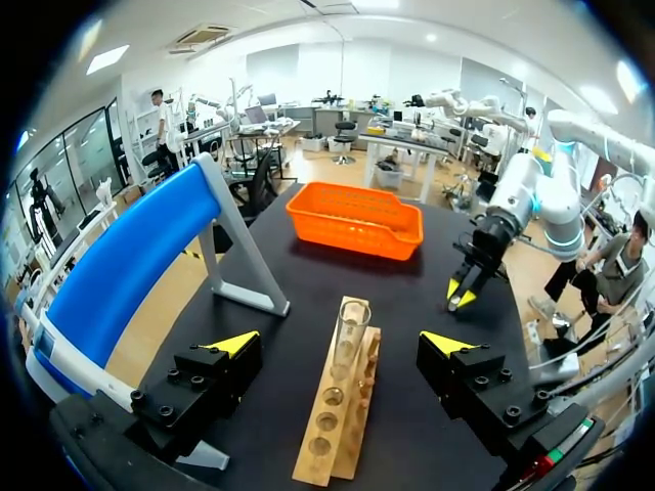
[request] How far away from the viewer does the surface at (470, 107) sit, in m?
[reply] approximately 1.061 meters
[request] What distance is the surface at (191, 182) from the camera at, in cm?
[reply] approximately 18.1 centimeters
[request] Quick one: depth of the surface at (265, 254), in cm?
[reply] approximately 47.0 centimeters
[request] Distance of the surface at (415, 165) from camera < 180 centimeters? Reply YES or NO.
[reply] NO
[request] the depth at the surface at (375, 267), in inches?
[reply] approximately 17.7 inches
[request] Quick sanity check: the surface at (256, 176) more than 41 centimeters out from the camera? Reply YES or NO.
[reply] YES
